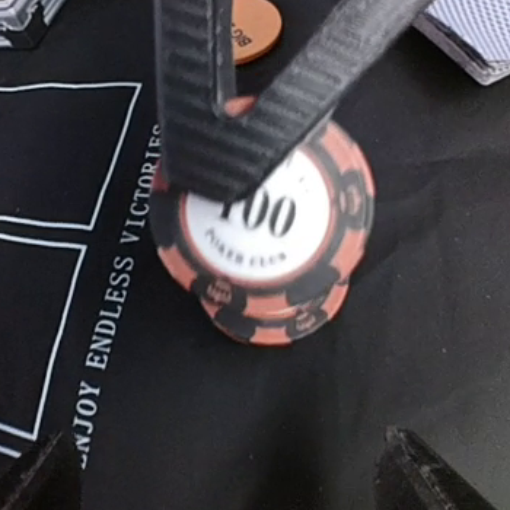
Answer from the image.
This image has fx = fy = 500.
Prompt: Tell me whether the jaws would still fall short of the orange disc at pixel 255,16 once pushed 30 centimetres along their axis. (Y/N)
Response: N

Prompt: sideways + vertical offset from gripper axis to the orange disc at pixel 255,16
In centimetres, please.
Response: Right 1.2 centimetres, then up 7.3 centimetres

